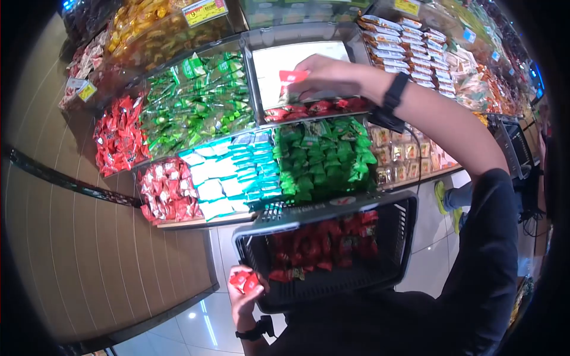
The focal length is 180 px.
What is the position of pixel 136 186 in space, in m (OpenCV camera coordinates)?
(-0.590, 0.033, 0.586)

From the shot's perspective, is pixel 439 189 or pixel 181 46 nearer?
pixel 181 46

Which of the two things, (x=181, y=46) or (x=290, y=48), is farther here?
(x=290, y=48)

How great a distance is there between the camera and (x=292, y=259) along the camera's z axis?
1.950ft

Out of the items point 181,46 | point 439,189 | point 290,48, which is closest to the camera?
point 181,46

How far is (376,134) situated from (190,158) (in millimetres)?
601

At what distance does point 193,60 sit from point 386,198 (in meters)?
0.582

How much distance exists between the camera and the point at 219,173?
1.822ft

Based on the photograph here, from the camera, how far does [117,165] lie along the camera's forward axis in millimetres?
391

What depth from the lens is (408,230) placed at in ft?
1.335

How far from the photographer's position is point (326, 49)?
418mm

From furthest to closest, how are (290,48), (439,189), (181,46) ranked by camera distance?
(439,189) > (290,48) > (181,46)

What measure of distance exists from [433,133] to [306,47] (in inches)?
16.55

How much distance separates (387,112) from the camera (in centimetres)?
24.2

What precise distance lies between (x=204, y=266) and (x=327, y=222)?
0.880 metres

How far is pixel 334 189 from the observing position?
0.529m

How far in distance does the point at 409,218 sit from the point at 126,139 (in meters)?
0.857

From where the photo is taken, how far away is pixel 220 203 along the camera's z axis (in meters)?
0.579

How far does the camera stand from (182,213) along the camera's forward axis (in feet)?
1.979

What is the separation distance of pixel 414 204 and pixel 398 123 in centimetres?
26.2

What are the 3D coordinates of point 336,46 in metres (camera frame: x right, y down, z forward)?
(0.166, -0.381, 0.410)

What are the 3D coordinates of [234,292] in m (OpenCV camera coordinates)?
(-0.108, 0.277, 0.370)
